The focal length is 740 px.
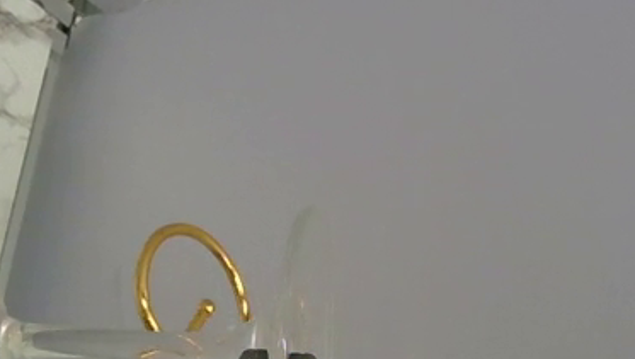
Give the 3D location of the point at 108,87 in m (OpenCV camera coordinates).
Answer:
(-0.182, -0.078, 0.653)

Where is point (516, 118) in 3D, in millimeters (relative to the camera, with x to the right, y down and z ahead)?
(121, -36, 456)

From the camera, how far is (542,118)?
44.8 cm

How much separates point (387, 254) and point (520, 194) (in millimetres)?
88

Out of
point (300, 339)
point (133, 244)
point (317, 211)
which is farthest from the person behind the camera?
point (133, 244)

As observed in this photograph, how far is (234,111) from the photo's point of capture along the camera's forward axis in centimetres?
57.3

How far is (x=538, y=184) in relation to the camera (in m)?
0.431

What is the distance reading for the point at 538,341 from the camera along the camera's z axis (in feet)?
1.289

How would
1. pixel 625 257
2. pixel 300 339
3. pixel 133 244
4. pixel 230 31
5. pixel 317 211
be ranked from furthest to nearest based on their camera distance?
pixel 230 31
pixel 133 244
pixel 317 211
pixel 300 339
pixel 625 257

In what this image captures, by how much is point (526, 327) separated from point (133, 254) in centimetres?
30.2

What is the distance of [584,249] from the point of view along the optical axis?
0.402 metres

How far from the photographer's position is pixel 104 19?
0.692m

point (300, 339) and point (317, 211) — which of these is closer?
point (300, 339)

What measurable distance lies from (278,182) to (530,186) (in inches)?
6.97

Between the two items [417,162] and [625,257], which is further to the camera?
[417,162]

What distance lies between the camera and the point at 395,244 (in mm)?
460

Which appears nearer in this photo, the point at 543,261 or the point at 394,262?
the point at 543,261

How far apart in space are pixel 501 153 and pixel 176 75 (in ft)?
0.954

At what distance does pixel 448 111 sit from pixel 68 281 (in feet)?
1.049

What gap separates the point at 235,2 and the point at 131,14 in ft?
0.377

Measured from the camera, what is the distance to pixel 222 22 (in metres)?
0.620

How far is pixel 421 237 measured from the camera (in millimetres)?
454

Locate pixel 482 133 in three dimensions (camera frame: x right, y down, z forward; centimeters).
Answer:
(10.2, -2.7, 46.3)
